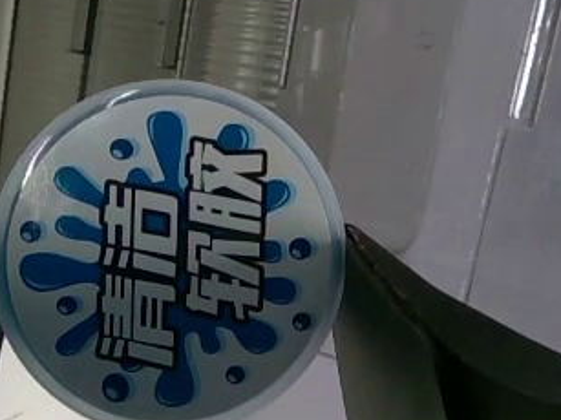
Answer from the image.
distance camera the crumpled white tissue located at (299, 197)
I can't see the crumpled white tissue here.
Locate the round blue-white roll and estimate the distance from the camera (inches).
(169, 260), 4.8in
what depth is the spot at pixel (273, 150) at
5.0in
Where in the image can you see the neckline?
This photo doesn't show any neckline.
